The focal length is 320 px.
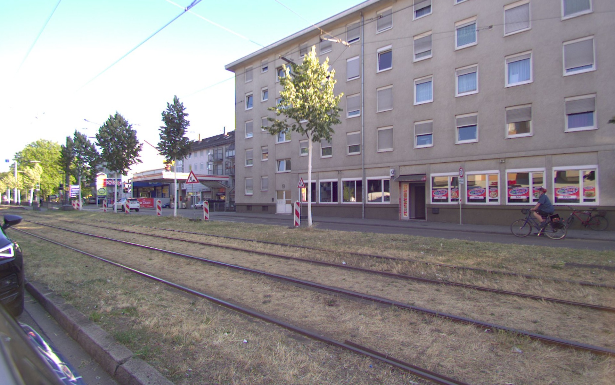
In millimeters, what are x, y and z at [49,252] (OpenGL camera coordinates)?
(-6489, -1507, -8200)

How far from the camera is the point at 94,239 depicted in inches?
447

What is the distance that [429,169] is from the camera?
19807mm

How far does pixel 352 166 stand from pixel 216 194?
141ft

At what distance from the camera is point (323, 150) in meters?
27.6

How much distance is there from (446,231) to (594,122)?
9.16m

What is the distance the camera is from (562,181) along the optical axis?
51.6ft

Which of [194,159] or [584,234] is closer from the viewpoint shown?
[584,234]

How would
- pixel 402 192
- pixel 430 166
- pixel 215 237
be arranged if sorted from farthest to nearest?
1. pixel 402 192
2. pixel 430 166
3. pixel 215 237

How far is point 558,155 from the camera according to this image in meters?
15.8

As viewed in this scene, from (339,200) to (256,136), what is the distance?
36.0 ft

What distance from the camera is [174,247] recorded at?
9459mm

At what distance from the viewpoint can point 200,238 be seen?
11.6m

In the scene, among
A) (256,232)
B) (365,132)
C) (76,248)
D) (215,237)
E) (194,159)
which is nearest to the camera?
(76,248)

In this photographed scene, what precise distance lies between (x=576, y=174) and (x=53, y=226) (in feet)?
98.7

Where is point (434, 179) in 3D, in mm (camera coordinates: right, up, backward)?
(8479, 740, -20631)

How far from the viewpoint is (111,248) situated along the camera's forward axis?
9.44 meters

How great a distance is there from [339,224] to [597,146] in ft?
43.5

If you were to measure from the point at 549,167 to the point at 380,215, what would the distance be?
958 cm

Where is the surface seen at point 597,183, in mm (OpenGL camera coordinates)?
(16460, 443, -17868)

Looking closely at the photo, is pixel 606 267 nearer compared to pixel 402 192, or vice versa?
pixel 606 267

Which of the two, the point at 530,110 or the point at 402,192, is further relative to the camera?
the point at 402,192

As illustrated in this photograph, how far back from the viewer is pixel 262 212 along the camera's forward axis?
1167 inches
